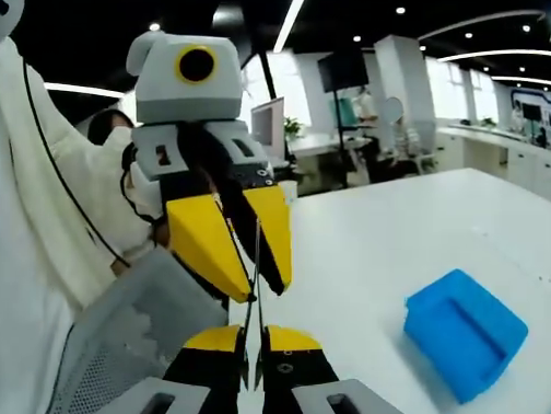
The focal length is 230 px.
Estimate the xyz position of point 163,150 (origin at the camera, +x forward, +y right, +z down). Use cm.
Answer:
(12.1, -6.4, -3.3)

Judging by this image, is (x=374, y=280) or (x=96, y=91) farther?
(x=96, y=91)

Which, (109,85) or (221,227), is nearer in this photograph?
(221,227)

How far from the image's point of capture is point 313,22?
9.580 feet

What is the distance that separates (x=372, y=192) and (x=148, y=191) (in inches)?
29.70

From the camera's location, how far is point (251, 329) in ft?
0.999

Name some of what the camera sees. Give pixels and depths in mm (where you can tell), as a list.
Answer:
- bench (391, 229): 499 mm
- thin tweezers (256, 262)

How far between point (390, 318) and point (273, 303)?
0.186 meters

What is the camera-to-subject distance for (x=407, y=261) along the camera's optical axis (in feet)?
1.253

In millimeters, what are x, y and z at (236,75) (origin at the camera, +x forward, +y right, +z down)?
(135, -24, -88)

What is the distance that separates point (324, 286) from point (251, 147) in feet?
1.001

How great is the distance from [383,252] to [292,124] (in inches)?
117.89

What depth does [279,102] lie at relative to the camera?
0.764 metres

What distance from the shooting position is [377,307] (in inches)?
11.83

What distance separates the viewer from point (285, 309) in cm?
33.6

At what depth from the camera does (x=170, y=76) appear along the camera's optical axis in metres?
0.117

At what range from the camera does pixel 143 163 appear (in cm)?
10.6

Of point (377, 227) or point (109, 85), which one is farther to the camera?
point (109, 85)
